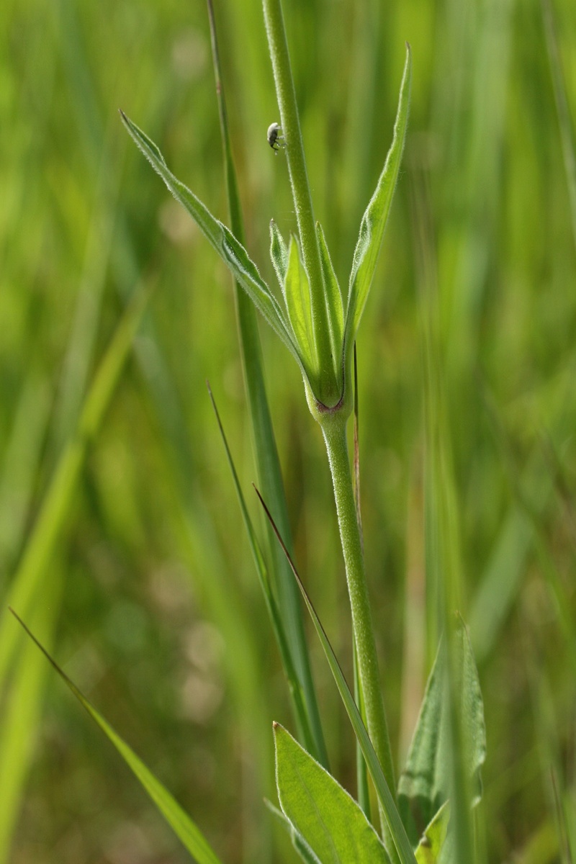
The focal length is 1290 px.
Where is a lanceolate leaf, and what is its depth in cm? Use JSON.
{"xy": [376, 214], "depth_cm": 21.0}
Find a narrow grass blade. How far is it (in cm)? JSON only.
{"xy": [269, 600], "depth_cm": 23.5}
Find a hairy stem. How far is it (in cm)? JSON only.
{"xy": [359, 593], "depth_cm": 20.4}
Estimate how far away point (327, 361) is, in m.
0.21
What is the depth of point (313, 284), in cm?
20.1
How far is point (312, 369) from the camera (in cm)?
21.0
